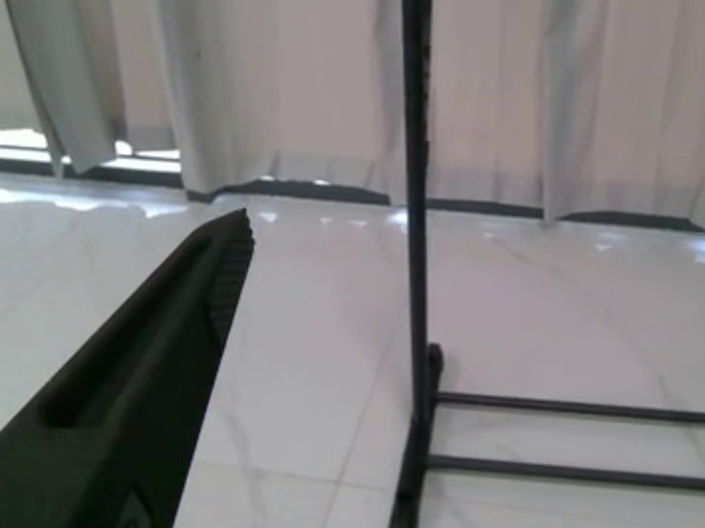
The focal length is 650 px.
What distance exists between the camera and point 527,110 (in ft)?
5.119

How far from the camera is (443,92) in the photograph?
1604 mm

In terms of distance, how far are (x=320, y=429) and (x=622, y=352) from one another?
59.6 centimetres

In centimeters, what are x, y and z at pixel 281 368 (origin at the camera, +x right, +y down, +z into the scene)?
(-12.5, 19.3, 122.6)

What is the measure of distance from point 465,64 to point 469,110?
0.117m

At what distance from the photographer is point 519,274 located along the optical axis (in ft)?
4.774

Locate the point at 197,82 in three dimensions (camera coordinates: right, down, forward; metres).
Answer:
(-0.381, -0.459, 1.678)

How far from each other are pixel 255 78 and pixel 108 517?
66.02 inches

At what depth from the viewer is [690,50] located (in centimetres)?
138.1

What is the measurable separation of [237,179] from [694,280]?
1.223 m

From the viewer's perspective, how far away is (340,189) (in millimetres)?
1786

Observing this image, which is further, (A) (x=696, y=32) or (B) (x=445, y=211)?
(B) (x=445, y=211)

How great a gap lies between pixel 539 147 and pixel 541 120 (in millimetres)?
83

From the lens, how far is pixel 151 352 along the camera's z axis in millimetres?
164

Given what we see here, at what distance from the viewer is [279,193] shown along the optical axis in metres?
1.831

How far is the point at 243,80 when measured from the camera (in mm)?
1723

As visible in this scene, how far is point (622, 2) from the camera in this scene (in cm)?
137.5

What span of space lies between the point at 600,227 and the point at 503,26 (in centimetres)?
56.5

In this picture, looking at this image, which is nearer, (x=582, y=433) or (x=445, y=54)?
(x=582, y=433)

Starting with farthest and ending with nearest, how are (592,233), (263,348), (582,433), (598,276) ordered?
1. (592,233)
2. (598,276)
3. (263,348)
4. (582,433)

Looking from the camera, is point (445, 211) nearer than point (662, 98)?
No

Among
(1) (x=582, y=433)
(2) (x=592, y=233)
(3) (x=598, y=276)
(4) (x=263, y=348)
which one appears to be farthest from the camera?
(2) (x=592, y=233)

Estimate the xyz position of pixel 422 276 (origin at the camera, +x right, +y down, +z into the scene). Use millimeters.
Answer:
(86, 16, 771)
